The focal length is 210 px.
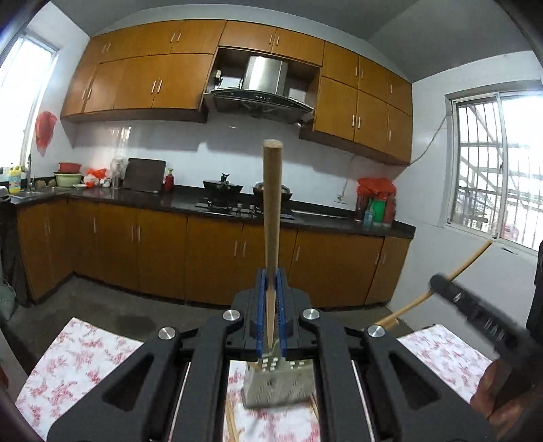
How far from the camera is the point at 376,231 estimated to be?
1.651m

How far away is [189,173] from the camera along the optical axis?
1.790 meters

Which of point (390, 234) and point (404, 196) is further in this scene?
point (404, 196)

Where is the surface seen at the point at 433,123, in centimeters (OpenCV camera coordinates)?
(156.0, -92.9, 139.2)

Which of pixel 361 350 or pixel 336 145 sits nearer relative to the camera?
pixel 361 350

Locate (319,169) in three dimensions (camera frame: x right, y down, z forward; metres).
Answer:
(0.486, -0.511, 1.993)

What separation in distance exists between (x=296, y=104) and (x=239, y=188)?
78.3cm

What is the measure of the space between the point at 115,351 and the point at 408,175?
7.966ft

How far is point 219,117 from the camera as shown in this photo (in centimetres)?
174.1

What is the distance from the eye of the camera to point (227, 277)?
1442 mm

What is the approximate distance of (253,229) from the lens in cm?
140.8

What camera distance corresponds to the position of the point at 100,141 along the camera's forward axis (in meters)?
1.546

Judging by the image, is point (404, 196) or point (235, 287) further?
point (404, 196)

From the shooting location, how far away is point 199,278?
1.410 m

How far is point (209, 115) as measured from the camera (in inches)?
67.69

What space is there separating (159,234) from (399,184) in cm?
228.9

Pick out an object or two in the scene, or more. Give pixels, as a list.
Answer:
- wooden chopstick (272,211)

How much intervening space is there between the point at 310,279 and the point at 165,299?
116.6 centimetres
